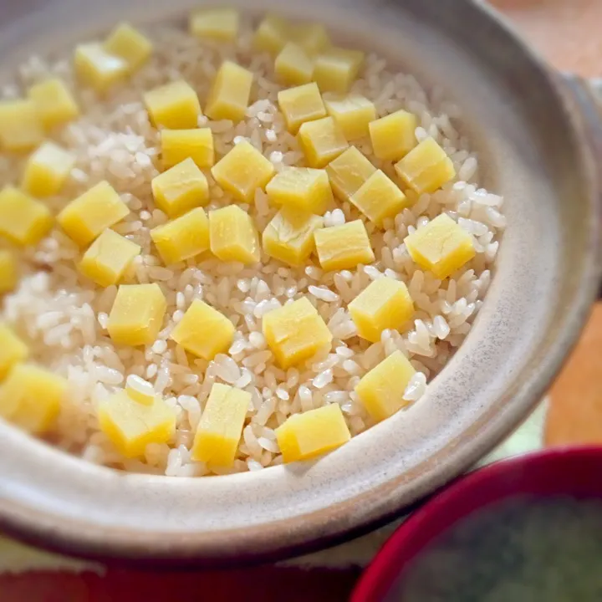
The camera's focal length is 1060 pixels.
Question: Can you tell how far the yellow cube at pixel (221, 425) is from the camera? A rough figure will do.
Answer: 10in

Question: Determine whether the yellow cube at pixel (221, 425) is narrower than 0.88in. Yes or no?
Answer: Yes

